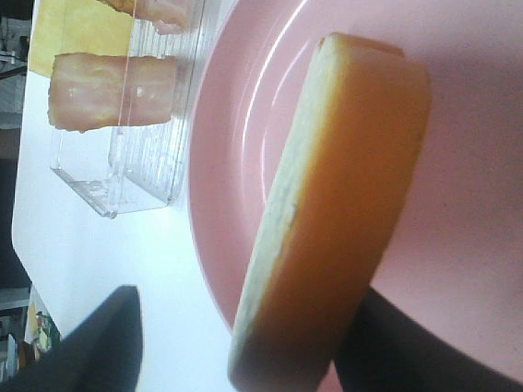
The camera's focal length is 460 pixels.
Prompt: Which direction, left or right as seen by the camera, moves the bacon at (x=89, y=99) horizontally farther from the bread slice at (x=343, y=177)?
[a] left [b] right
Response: [a]

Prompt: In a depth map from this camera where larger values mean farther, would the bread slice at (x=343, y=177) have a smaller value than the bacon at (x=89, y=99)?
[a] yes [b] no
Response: [a]

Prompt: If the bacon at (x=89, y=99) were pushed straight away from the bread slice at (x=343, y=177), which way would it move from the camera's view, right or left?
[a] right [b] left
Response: [b]

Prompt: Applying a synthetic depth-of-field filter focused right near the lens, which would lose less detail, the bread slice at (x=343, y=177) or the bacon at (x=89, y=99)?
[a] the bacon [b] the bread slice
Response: [b]

